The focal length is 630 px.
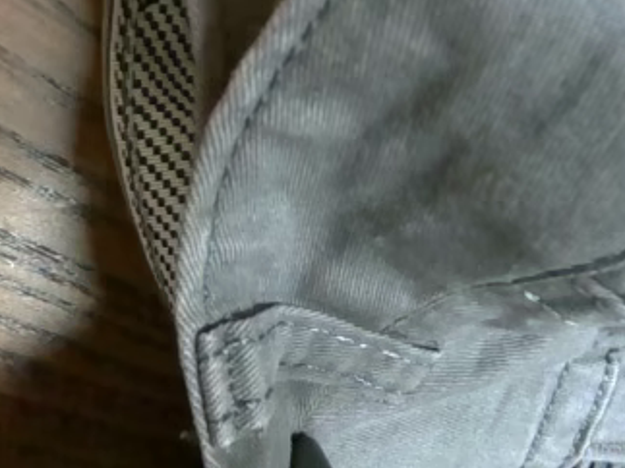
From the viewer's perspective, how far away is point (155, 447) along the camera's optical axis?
3.60 inches

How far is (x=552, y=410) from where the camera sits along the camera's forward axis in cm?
12.2

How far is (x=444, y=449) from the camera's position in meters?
0.113

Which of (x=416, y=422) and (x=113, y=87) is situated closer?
(x=113, y=87)

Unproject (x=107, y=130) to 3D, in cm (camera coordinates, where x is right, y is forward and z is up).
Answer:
(-2.6, 7.9, 1.3)

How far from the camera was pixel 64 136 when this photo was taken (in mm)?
79

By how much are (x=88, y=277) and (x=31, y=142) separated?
0.063 ft

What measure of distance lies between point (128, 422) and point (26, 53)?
52 millimetres

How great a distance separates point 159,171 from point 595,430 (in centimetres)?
10.1

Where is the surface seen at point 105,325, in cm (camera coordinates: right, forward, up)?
(-2.9, 8.5, -1.3)

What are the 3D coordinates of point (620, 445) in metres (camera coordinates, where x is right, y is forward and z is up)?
(0.062, 0.132, -0.043)

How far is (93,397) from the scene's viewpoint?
8.6 cm

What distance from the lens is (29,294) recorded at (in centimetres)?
7.9

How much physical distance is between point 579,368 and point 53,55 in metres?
0.105

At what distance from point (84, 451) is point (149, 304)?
2.3cm

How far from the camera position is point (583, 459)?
129 millimetres

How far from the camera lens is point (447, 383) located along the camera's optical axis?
108mm

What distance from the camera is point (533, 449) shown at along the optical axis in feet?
0.405

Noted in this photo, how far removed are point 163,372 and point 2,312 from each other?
2.4cm
